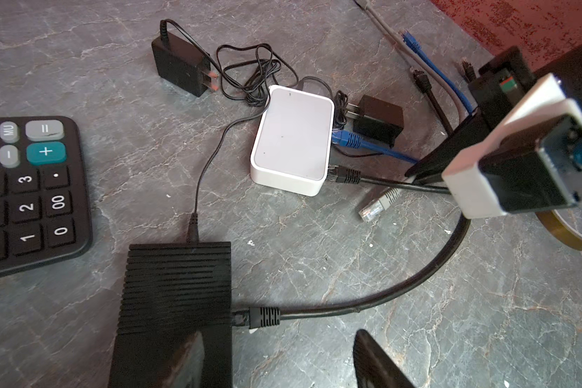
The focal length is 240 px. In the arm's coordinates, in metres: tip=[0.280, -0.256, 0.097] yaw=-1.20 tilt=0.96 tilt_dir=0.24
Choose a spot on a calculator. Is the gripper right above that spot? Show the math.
Calculator: pixel (17, 211)
Where the gripper would land: (251, 344)
Offset right in the image ≈ -0.161 m
Offset up in the image ≈ 0.073 m
Image right, in the arm's axes = (cos(yaw), sin(yaw)) = (cos(-1.20), sin(-1.20)) = (0.362, -0.932)
Image up, in the arm's axes = (-sin(yaw), cos(yaw)) = (0.932, 0.362)
Move = offset right * image right + offset up * image up = -0.161 * (0.362, -0.932) + 0.073 * (0.932, 0.362) = (0.010, 0.176) m
Goal = tip + move = (0.280, -0.256) + (0.010, 0.176) = (0.290, -0.080) m
Length of the move = sqrt(0.010^2 + 0.176^2) = 0.176 m
Lined up (within 0.02 m)? 0.176 >= 0.02, so no
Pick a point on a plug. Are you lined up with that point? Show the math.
Plug: pixel (183, 65)
Where the gripper would land: (251, 344)
Offset right in the image ≈ -0.080 m
Offset up in the image ≈ 0.223 m
Image right, in the arm's axes = (cos(yaw), sin(yaw)) = (cos(-1.20), sin(-1.20)) = (0.362, -0.932)
Image up, in the arm's axes = (-sin(yaw), cos(yaw)) = (0.932, 0.362)
Move = offset right * image right + offset up * image up = -0.080 * (0.362, -0.932) + 0.223 * (0.932, 0.362) = (0.179, 0.155) m
Goal = tip + move = (0.280, -0.256) + (0.179, 0.155) = (0.459, -0.101) m
Length of the move = sqrt(0.179^2 + 0.155^2) = 0.237 m
Lined up (within 0.02 m)? 0.237 >= 0.02, so no
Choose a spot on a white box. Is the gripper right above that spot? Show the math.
White box: pixel (291, 150)
Where the gripper would land: (251, 344)
Offset right in the image ≈ 0.027 m
Offset up in the image ≈ 0.148 m
Image right, in the arm's axes = (cos(yaw), sin(yaw)) = (cos(-1.20), sin(-1.20)) = (0.362, -0.932)
Image up, in the arm's axes = (-sin(yaw), cos(yaw)) = (0.932, 0.362)
Move = offset right * image right + offset up * image up = 0.027 * (0.362, -0.932) + 0.148 * (0.932, 0.362) = (0.148, 0.028) m
Goal = tip + move = (0.280, -0.256) + (0.148, 0.028) = (0.428, -0.228) m
Length of the move = sqrt(0.148^2 + 0.028^2) = 0.151 m
Lined up (within 0.02 m)? 0.151 >= 0.02, so no
